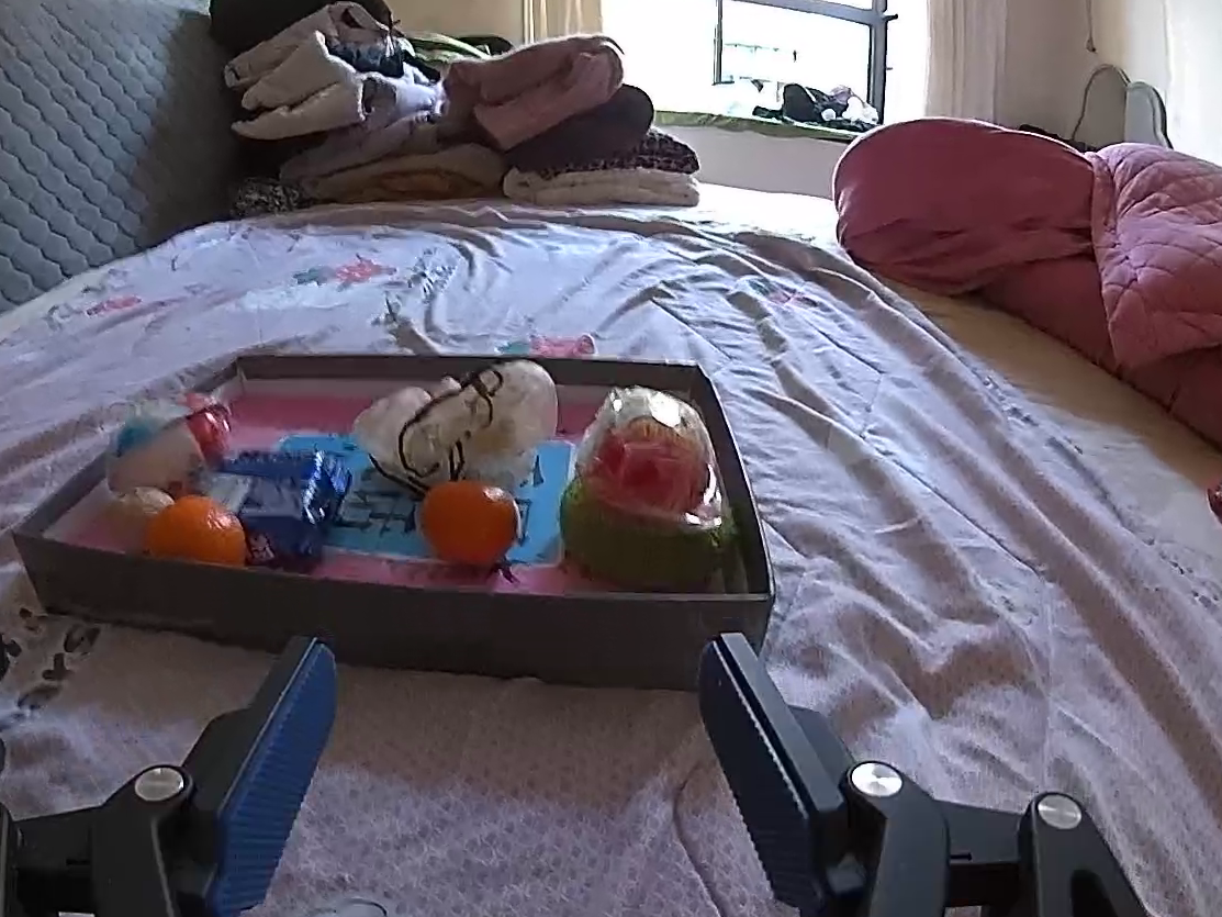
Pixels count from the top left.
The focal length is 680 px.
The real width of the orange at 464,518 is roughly 3.8 cm.
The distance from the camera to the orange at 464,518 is 25.1 cm.
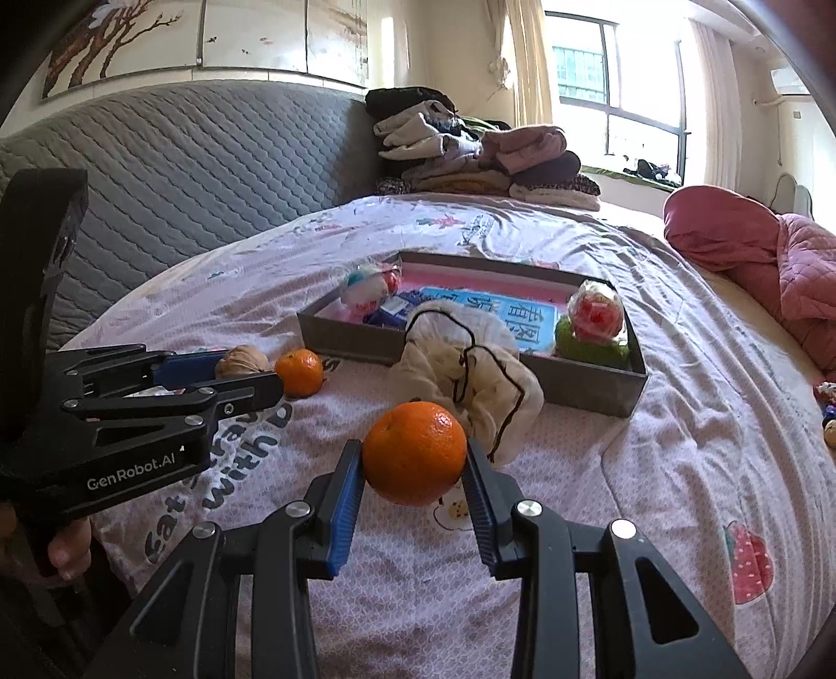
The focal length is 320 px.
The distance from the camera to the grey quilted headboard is 56.5 cm.
